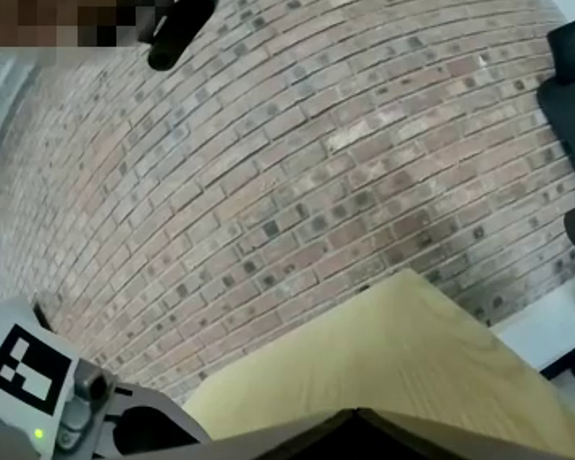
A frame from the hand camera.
<question>Range to the surface at x=549, y=407?
[A] 5.9 centimeters [B] 18.5 centimeters [C] 10.4 centimeters [D] 3.3 centimeters</question>
<answer>[A] 5.9 centimeters</answer>
<question>What's the range from the camera to the surface at x=462, y=204?
[A] 26.9 centimeters [B] 58.7 centimeters</question>
<answer>[B] 58.7 centimeters</answer>
<question>How far are the surface at x=365, y=263 and the surface at x=549, y=407 from each other?
[A] 61.5 centimeters [B] 40.9 centimeters</question>
<answer>[A] 61.5 centimeters</answer>
<question>How far does the camera sit from the surface at x=318, y=121?
[A] 209.6 centimeters [B] 119.6 centimeters [C] 68.2 centimeters</question>
<answer>[C] 68.2 centimeters</answer>
<question>Is the surface at x=373, y=194 less than 100 centimeters away from where the picture was taken?
[A] No [B] Yes</question>
<answer>[B] Yes</answer>
